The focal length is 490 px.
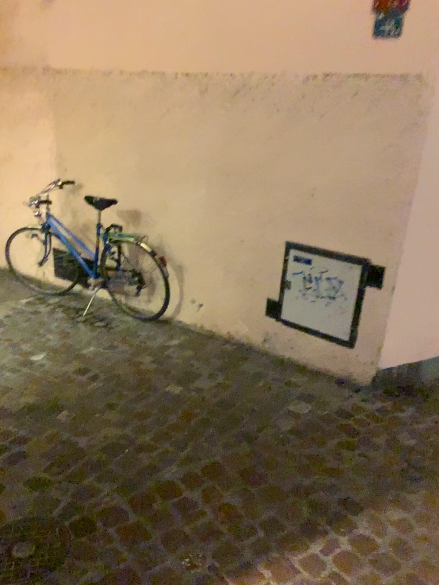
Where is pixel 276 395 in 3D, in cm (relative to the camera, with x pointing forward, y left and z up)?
(266, -32, -60)

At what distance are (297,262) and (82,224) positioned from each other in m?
1.97

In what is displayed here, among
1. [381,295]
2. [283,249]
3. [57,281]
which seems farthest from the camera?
[57,281]

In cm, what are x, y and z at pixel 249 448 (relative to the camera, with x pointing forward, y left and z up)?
(217, -14, -72)

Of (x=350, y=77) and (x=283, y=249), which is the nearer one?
(x=350, y=77)

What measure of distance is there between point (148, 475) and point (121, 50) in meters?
2.98

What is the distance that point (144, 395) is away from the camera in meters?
2.61

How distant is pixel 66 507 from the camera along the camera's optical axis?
5.77ft

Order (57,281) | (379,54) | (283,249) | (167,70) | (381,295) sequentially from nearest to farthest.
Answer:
(379,54), (381,295), (283,249), (167,70), (57,281)

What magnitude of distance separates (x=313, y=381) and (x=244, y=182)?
1.30 meters

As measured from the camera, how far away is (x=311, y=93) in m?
2.69

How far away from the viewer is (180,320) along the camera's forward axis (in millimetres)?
3697

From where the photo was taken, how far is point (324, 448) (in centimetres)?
221

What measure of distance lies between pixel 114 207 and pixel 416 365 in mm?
2511

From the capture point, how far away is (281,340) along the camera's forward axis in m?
3.15

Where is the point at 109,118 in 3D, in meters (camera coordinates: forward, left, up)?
(3.78, 0.84, 1.30)

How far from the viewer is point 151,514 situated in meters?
1.75

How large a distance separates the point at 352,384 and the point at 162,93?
2309mm

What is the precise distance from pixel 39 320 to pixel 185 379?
1.47m

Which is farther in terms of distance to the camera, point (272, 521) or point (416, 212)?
point (416, 212)

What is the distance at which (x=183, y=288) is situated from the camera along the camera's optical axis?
144 inches

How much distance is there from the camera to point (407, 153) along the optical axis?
2.44 metres
